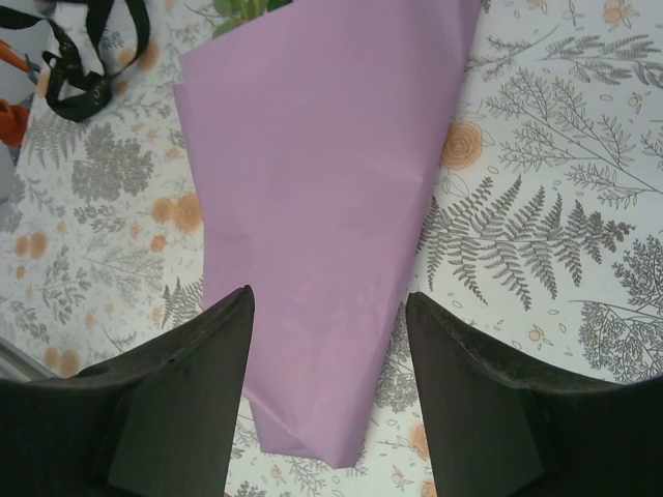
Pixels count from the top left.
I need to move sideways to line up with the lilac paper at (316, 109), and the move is 14 millimetres to the left.
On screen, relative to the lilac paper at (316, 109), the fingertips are lower.
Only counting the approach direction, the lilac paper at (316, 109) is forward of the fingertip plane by 230 millimetres.
